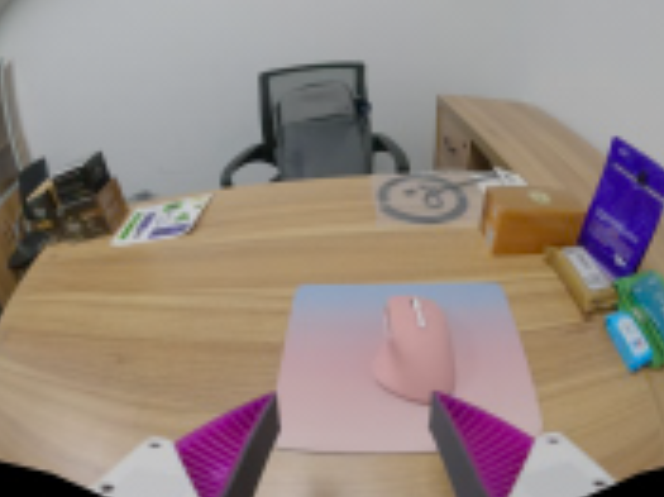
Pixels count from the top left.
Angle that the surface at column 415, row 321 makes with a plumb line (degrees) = 80°
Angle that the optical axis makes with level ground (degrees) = 38°
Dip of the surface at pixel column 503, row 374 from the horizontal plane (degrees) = 0°
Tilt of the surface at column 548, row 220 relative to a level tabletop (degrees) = 86°
